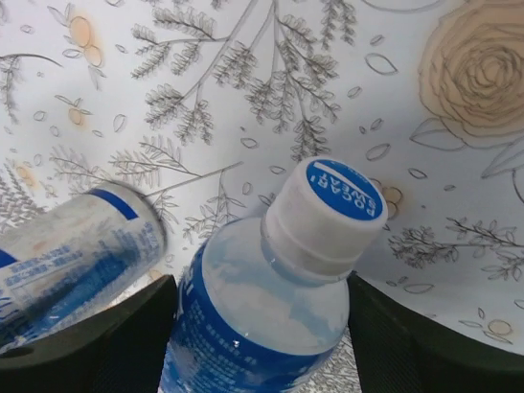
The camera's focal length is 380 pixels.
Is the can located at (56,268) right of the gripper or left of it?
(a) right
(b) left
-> b
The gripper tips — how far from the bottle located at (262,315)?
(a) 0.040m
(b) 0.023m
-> a
